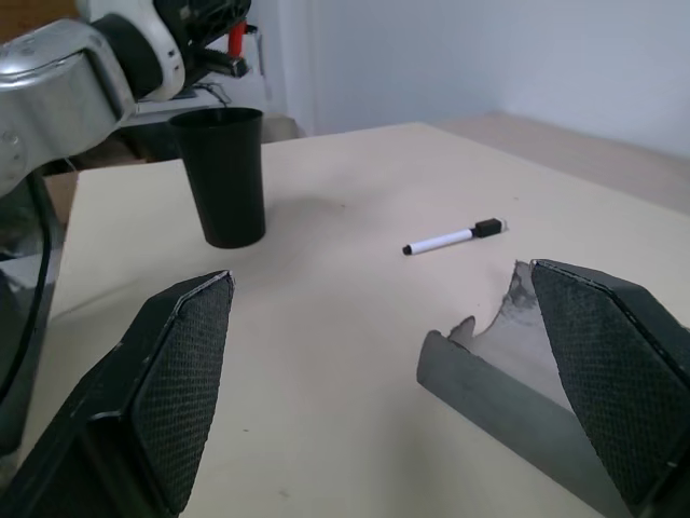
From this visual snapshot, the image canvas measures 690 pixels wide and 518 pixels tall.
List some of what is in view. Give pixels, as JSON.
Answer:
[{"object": "black cup", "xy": [228, 178]}]

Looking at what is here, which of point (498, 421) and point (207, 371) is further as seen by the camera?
point (498, 421)

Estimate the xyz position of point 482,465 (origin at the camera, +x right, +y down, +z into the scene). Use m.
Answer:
(0.069, 0.099, 0.203)

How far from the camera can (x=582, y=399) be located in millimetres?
80

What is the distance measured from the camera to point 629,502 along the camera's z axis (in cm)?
6.7

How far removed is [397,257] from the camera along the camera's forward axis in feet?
1.23

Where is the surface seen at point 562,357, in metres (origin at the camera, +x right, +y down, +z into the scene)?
(0.047, 0.021, 0.089)

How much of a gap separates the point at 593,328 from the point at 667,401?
0.062ft

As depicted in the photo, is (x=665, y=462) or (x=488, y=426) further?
(x=488, y=426)

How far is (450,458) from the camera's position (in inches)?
8.13

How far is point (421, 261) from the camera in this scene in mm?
366

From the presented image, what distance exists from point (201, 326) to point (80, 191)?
0.54 m

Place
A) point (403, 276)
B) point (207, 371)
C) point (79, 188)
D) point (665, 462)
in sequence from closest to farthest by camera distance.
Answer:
point (665, 462) < point (207, 371) < point (403, 276) < point (79, 188)

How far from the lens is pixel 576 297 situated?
0.08 m

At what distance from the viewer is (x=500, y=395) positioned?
0.21 metres

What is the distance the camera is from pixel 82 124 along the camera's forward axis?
0.776 feet

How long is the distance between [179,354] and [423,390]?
7.85 inches

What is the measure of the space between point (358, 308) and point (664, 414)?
0.25 meters
